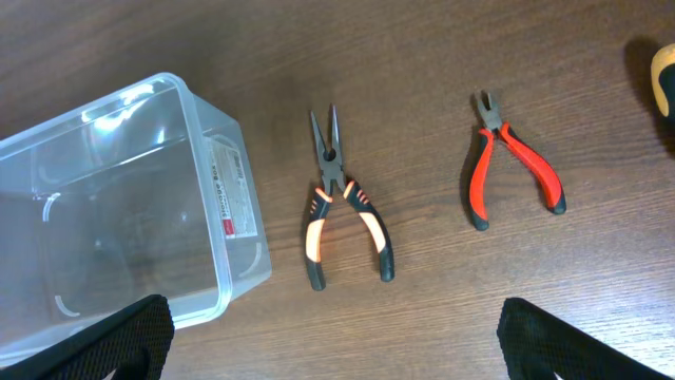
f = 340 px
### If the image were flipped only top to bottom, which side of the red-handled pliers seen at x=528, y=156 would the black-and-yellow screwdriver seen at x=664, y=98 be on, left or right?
right

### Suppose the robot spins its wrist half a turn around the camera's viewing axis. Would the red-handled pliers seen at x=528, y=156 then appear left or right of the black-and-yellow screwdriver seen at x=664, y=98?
right

